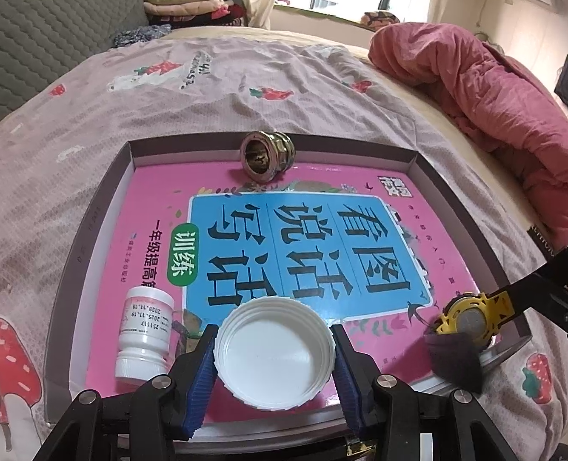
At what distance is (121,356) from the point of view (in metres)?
0.090

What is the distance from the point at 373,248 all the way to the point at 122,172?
8.39 inches

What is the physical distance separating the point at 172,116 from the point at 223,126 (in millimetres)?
73

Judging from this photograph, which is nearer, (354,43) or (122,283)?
(122,283)

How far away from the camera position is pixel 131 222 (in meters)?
0.173

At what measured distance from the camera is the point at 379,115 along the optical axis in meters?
0.427

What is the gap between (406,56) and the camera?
0.665 metres

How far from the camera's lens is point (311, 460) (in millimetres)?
87

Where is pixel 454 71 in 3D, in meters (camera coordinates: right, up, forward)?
(0.499, 0.490, 0.549)

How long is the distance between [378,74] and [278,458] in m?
1.001

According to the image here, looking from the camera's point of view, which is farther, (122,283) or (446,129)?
(446,129)

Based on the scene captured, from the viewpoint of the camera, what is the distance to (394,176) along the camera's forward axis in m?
0.269

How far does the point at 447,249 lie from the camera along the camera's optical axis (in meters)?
0.204

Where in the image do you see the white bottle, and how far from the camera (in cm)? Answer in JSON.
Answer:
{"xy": [145, 337], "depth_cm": 9.8}

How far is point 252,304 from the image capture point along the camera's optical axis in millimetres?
110

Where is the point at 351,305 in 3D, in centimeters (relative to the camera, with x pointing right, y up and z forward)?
(4.2, -4.6, 15.5)

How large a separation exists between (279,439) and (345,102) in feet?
1.583

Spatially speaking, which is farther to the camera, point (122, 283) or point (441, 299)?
point (441, 299)
